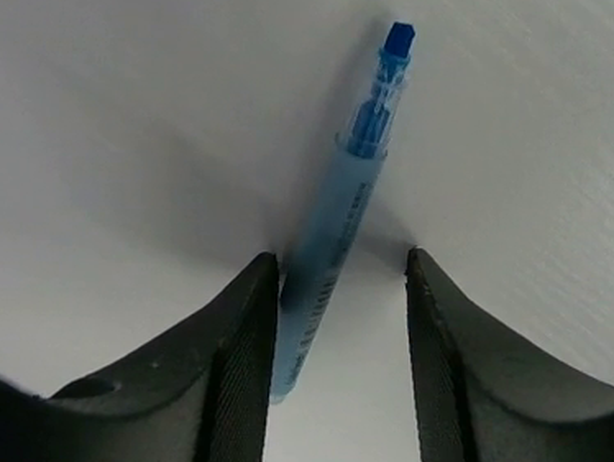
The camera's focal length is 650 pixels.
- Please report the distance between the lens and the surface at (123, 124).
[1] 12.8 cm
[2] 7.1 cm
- 1
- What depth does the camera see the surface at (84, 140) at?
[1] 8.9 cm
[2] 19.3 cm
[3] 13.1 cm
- 3
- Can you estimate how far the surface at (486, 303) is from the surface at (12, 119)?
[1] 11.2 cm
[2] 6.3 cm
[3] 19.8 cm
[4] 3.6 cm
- 1
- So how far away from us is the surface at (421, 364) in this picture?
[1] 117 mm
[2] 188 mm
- 1
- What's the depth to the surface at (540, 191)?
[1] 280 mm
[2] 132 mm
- 2
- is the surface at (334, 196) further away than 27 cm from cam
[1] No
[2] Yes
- 1
